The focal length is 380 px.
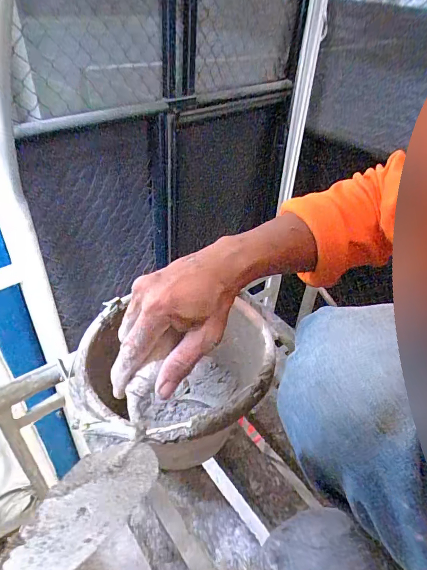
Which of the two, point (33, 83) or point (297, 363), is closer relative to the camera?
point (297, 363)

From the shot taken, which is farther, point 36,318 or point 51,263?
point 51,263

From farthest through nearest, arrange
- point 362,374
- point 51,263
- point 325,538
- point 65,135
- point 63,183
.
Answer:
point 51,263 → point 63,183 → point 65,135 → point 325,538 → point 362,374

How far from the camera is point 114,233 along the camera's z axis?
1.78 meters

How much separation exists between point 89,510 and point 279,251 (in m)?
0.26

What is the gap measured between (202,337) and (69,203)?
4.683 ft

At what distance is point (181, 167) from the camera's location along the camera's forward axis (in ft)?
5.95

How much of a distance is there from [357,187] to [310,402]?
0.856ft

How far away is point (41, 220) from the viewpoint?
154.7 centimetres

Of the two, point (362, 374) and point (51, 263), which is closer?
point (362, 374)

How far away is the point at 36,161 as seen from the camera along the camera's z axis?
4.485 ft

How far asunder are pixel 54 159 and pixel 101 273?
0.61 m

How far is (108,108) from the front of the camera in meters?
1.46

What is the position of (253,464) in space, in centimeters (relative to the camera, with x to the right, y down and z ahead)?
(6.5, 29.2, 61.3)

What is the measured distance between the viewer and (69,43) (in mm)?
1248

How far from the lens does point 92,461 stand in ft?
1.02

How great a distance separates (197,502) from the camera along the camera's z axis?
569 millimetres

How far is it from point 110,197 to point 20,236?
21.24 inches

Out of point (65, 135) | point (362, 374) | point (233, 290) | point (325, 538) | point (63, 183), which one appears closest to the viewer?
point (362, 374)

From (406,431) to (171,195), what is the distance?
176.3 centimetres

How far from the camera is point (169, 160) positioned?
5.620 ft

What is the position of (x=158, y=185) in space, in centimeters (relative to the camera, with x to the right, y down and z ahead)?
(-26.2, -46.8, 178.1)

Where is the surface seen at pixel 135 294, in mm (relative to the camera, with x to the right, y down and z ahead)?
(-68, 8, 325)
